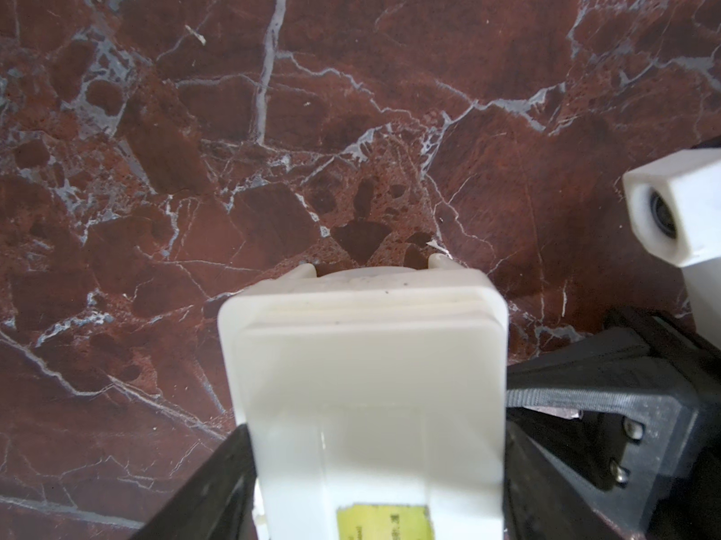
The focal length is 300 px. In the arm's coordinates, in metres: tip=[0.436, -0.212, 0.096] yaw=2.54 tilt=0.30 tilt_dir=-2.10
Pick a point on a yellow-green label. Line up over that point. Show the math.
Yellow-green label: pixel (367, 522)
Spot straight below the gripper: (380, 439)
Error right in the image ~ -0.003 m
Error up in the image ~ -0.010 m
Image right, in the arm's axes = (cos(yaw), sin(yaw)) = (cos(2.54), sin(2.54)) = (-0.824, 0.566)
Image up, in the arm's axes = (-sin(yaw), cos(yaw)) = (-0.566, -0.824)
Move = error right * image right + error up * image up = -0.003 * (-0.824, 0.566) + (-0.010) * (-0.566, -0.824) = (0.008, 0.007) m
New position = tip + move = (0.436, -0.212) + (0.008, 0.007) = (0.444, -0.205) m
Length of the move = sqrt(0.008**2 + 0.007**2) = 0.011 m
Lined up already (within 0.02 m)? 0.011 < 0.02, so yes
